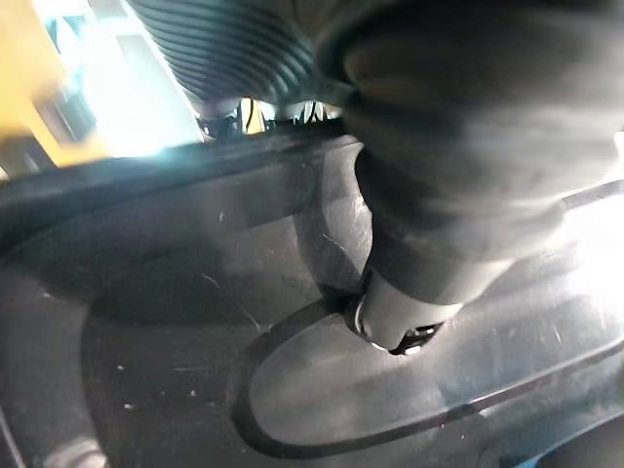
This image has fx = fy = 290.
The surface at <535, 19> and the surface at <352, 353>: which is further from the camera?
Looks like the surface at <352, 353>.

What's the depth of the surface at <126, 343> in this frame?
Close to 11.7 cm.

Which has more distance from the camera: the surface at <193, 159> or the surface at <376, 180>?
That would be the surface at <193, 159>.

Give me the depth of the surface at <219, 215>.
Somewhere near 10.8 cm.

